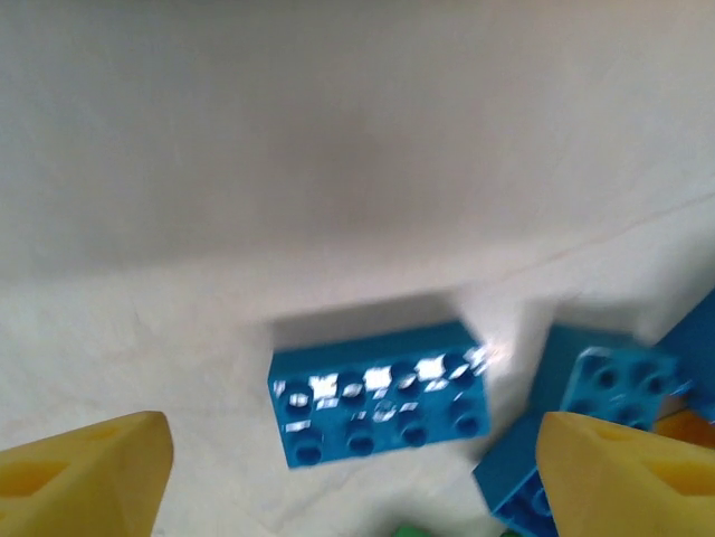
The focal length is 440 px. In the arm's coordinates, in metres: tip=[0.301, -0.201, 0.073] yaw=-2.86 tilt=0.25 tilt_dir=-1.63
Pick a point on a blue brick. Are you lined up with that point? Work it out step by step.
Blue brick: at (359, 397)
Where the gripper would land: (343, 363)
Error right in the image ≈ 0.004 m
Error up in the image ≈ -0.012 m
Image right, in the arm's axes = (cos(yaw), sin(yaw)) = (cos(-2.86), sin(-2.86)) = (-0.961, -0.278)
Image up, in the arm's axes = (-sin(yaw), cos(yaw)) = (0.278, -0.961)
Move = error right × image right + error up × image up = 0.004 × (-0.961, -0.278) + (-0.012) × (0.278, -0.961) = (-0.007, 0.010) m
Goal = tip + move = (0.301, -0.201) + (-0.007, 0.010) = (0.294, -0.191) m
Length of the move = √((-0.007)² + 0.010²) = 0.012 m
Lined up (within 0.02 m)? 0.012 < 0.02, so yes
